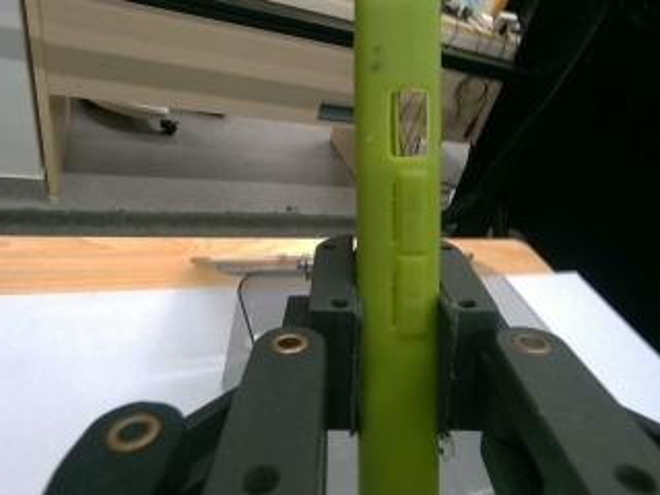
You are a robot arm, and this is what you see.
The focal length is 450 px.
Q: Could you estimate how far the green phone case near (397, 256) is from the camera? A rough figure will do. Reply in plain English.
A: I'd say 3 in.
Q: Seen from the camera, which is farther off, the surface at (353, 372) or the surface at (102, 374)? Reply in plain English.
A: The farther one is the surface at (102, 374).
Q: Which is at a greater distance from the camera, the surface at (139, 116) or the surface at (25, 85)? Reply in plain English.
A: Looks like the surface at (139, 116).
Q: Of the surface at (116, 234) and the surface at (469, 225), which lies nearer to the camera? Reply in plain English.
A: The surface at (116, 234) sits closer.
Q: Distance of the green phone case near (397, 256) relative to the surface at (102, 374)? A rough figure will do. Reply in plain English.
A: Around 12 in.
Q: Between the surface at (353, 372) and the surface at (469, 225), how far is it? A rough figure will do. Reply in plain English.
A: 63 in or so.
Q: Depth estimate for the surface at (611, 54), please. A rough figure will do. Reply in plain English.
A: About 48 in.
